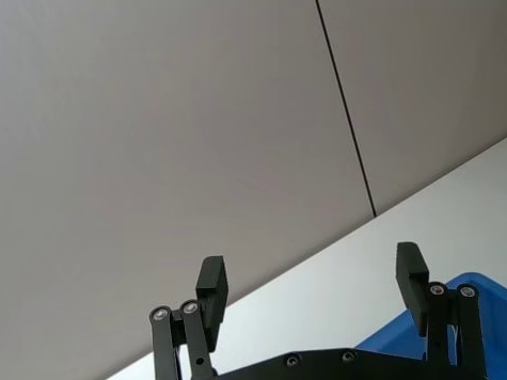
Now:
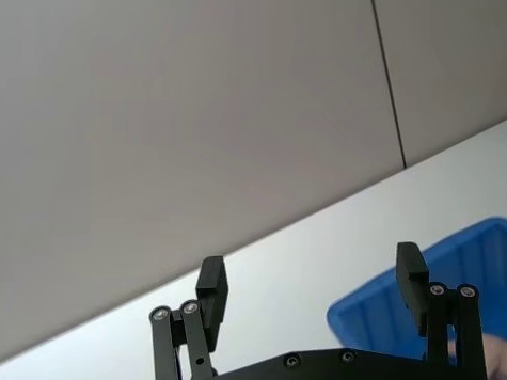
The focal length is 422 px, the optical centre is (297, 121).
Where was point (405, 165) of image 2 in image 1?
[374, 214]
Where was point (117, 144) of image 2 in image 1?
[69, 217]
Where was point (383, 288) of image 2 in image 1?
hidden
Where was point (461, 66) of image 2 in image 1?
[422, 110]
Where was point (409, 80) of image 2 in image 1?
[372, 127]
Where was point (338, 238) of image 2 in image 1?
[312, 299]
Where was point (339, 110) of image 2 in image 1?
[305, 163]
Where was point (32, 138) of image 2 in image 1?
out of view
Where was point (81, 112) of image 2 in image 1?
[28, 186]
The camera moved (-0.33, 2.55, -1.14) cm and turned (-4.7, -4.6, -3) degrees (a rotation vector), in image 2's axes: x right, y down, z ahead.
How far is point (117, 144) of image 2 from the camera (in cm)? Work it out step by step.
In image 1: (69, 217)
Lens distortion: small
Without the rotation = (69, 217) rotated by (4.7, 4.6, 3) degrees = (110, 168)
Disparity in y = 168 − 144 = 24 px
Pixels from centre = 168 − 121 = 47 px
Depth = (focal length × move down − pixels from centre × move ahead) ÷ disparity = (422 × 2.55 − 47 × (-1.14)) ÷ 24 = (1076.1 − (-53.58)) ÷ 24 = 1129.68 ÷ 24 = 47.1 cm
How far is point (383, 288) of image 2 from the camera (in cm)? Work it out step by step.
In image 1: hidden, so can't triangulate
Depth ≈ 33.1 cm
